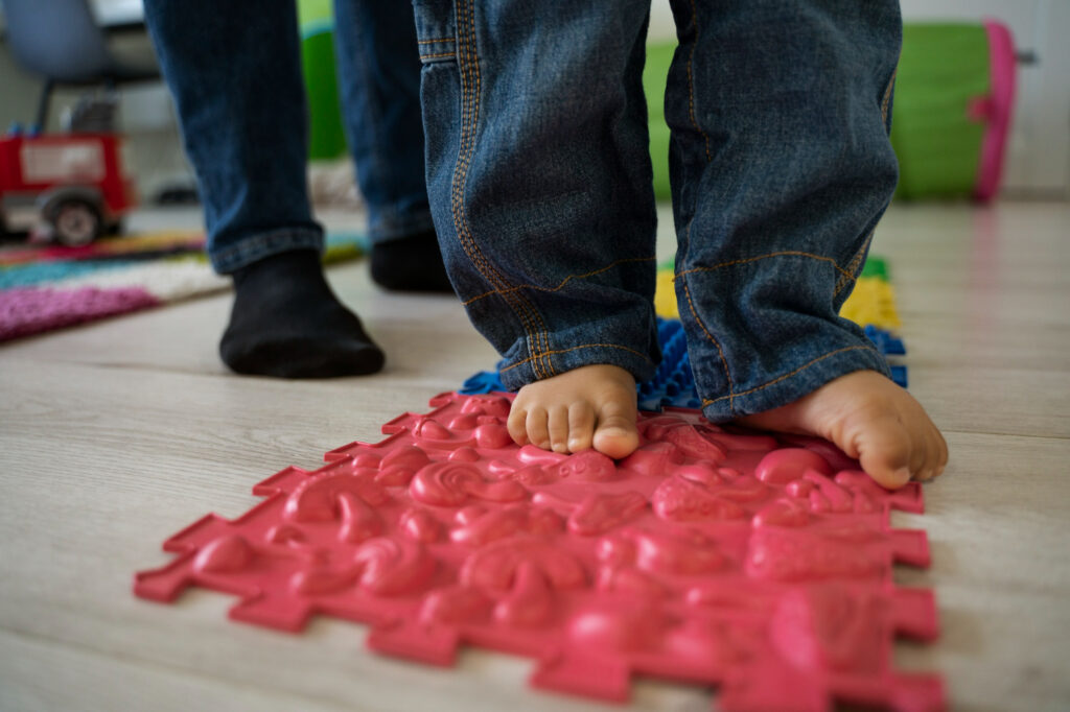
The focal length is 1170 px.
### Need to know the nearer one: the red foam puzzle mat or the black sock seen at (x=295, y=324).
Pretty sure it's the red foam puzzle mat.

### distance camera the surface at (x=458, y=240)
Its depth is about 55.1 cm.

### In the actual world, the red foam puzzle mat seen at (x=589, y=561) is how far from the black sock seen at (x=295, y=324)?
That's roughly 32.0 cm.

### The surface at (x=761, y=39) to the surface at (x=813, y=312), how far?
It's about 12.0 cm.

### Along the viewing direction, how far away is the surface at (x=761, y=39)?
The depth is 50.3 cm.

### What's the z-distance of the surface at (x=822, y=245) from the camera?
Somewhere near 51.3 cm.

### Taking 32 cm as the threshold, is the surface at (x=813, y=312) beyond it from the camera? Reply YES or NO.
YES

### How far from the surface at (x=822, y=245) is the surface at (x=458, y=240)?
About 16.7 cm.

